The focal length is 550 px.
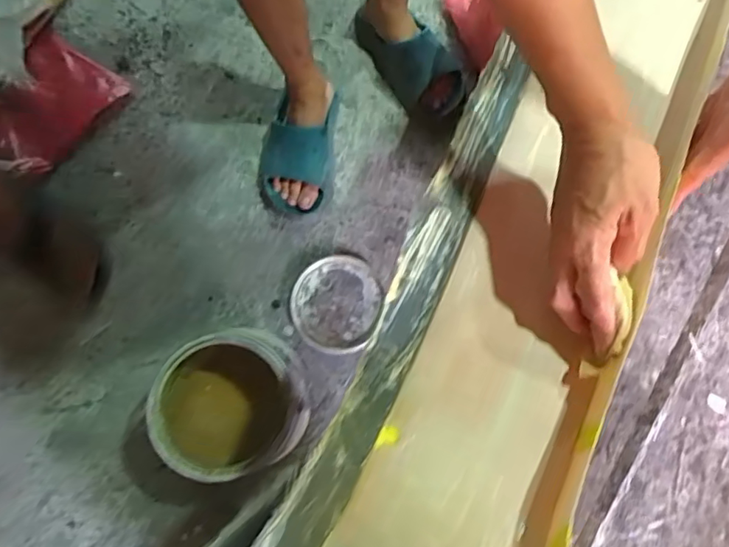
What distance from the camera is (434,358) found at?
41.3 centimetres

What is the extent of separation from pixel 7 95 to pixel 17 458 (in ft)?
1.750

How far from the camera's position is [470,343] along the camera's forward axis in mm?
414

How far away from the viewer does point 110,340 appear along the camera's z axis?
0.813 meters

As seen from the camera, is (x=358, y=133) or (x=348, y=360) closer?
(x=348, y=360)

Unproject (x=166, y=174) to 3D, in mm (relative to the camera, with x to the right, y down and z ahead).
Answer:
(-315, -159, 892)

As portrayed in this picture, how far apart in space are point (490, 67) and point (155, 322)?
61.0 cm

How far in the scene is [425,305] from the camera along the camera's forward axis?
0.417 m

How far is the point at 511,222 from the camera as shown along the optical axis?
1.443 ft

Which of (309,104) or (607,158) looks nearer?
(607,158)

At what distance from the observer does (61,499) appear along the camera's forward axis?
749 mm

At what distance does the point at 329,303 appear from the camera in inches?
33.19

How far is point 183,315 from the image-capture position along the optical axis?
82.9cm

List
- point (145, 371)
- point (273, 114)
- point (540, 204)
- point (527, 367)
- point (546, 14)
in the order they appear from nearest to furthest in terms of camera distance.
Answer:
1. point (546, 14)
2. point (527, 367)
3. point (540, 204)
4. point (145, 371)
5. point (273, 114)

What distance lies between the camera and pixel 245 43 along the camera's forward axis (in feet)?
3.124

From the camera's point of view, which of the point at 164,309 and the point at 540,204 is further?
the point at 164,309

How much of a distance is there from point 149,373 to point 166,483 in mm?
156

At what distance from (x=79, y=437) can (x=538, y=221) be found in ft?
2.257

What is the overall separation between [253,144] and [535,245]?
1.986ft

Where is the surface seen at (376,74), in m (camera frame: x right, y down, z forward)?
(0.021, -0.345, 0.954)

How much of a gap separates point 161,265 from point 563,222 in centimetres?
66.3

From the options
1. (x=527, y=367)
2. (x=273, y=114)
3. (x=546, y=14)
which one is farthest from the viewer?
(x=273, y=114)

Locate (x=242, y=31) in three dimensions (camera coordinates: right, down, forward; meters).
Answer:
(-0.211, -0.420, 0.962)
